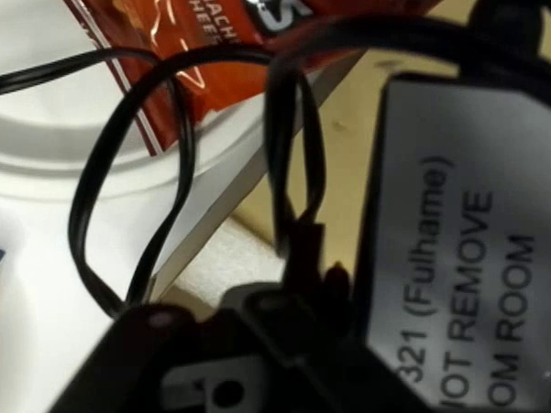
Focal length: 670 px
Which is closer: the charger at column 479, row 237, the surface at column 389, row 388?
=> the surface at column 389, row 388
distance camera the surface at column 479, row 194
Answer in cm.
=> 13.1 centimetres
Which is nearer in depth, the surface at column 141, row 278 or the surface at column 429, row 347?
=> the surface at column 429, row 347
